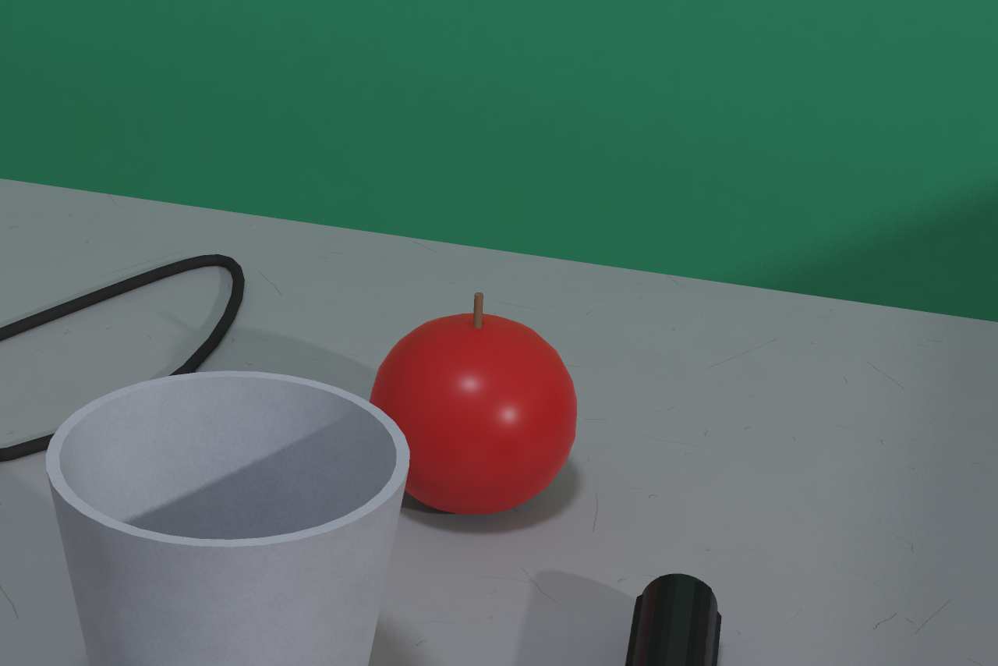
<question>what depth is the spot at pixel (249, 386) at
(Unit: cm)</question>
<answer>55.6</answer>
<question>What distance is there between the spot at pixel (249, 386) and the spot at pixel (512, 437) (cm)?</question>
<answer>10.3</answer>
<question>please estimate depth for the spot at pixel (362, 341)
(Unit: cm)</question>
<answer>76.2</answer>
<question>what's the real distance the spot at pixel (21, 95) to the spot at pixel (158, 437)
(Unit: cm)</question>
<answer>45.5</answer>
